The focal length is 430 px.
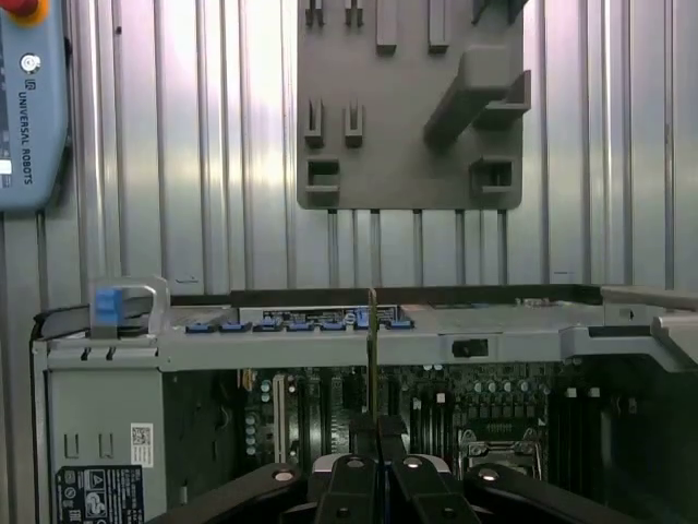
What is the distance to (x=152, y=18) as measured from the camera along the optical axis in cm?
40.2

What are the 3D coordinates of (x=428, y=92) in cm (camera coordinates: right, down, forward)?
(7.4, -16.1, 39.4)

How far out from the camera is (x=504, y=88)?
0.26 metres

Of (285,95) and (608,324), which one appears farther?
(285,95)

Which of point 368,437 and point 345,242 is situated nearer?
point 368,437

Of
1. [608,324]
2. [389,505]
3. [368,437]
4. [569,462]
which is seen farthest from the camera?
[569,462]

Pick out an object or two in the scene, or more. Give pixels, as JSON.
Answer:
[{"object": "ram", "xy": [372, 349]}]

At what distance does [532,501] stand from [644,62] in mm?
455

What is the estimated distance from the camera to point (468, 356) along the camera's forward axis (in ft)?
0.78

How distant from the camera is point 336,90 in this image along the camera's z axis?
39.5 centimetres

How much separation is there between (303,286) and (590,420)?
287 millimetres

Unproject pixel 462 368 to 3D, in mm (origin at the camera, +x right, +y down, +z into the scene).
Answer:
(104, 90, 388)

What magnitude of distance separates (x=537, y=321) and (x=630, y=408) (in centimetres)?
15.5

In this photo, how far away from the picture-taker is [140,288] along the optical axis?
0.892 feet

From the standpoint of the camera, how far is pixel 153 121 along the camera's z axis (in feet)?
1.33

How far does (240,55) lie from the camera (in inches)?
15.88

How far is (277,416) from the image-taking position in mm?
376

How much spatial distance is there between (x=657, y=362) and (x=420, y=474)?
8.55 inches
